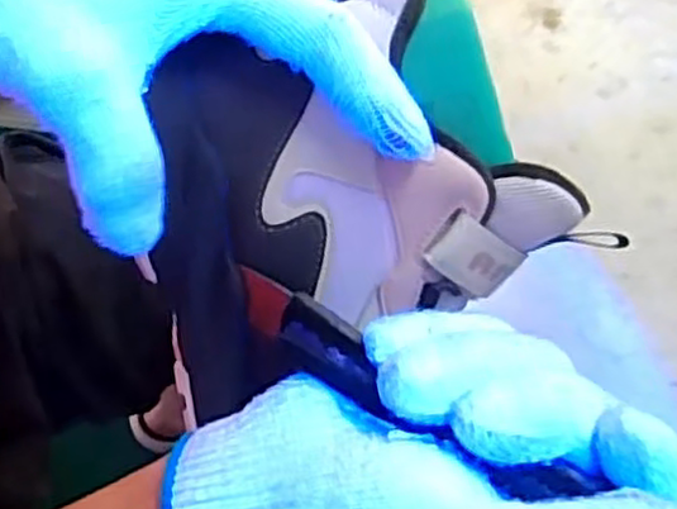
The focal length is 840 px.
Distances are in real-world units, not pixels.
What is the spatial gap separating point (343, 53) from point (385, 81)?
0.057ft

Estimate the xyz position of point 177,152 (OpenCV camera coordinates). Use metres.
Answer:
(-0.055, -0.035, 0.286)

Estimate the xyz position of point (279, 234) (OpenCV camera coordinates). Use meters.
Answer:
(-0.021, -0.007, 0.300)

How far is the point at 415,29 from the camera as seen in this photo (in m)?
0.303

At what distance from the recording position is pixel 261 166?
0.962 feet

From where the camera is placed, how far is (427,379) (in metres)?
0.257

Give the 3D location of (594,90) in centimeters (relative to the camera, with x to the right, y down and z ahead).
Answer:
(14.5, -9.7, 51.8)

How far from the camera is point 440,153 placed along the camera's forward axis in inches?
12.08

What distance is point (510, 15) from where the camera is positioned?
20.94 inches

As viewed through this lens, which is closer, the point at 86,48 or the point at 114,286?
the point at 86,48

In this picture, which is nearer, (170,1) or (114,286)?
(170,1)

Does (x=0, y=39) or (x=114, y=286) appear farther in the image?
(x=114, y=286)

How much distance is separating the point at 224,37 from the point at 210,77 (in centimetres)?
1.5

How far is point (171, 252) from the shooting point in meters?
0.297

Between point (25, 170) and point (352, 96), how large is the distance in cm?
37.1

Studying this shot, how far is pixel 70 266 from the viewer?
542mm

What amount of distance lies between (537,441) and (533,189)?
0.336 ft

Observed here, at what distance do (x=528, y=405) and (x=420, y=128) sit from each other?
9.2 centimetres

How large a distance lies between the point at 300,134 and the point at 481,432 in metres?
0.110

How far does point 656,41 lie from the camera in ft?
1.778

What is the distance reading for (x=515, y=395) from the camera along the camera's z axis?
25.6 cm
